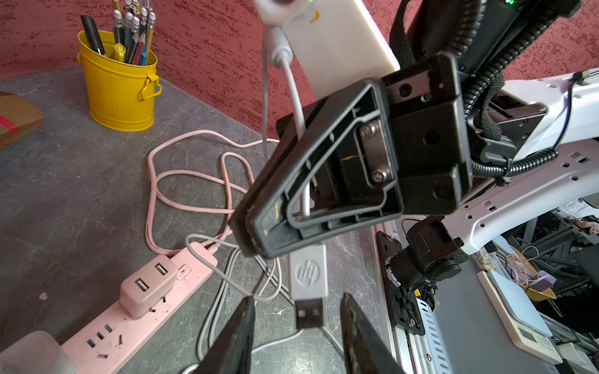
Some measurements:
Question: Find which of the USB adapter and the pink power strip is closer to the robot's fingertips.
[a] the pink power strip [b] the USB adapter
Answer: b

Question: Report the horizontal and vertical correction that brings the gripper in line with the grey USB plug.
Answer: Right 0 cm / up 2 cm

